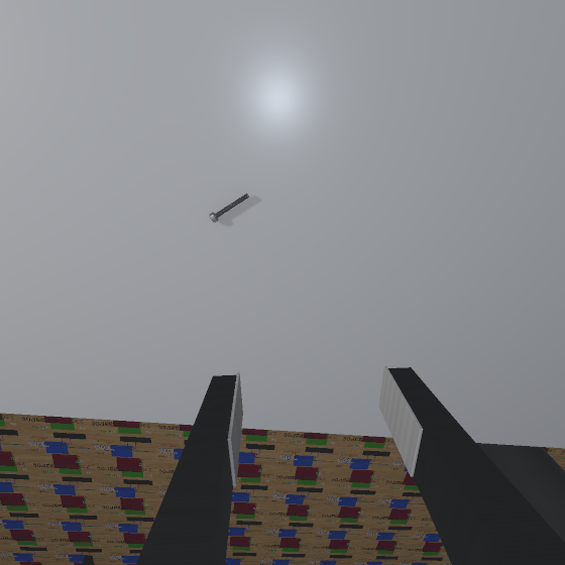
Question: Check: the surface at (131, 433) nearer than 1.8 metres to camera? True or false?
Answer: True.

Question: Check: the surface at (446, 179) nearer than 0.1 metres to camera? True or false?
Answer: False.

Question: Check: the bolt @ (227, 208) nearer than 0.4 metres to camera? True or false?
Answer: True.

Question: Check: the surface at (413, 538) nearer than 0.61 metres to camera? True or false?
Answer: False.

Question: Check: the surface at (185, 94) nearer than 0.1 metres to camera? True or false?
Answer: False.

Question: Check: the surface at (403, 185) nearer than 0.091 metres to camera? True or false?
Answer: False.

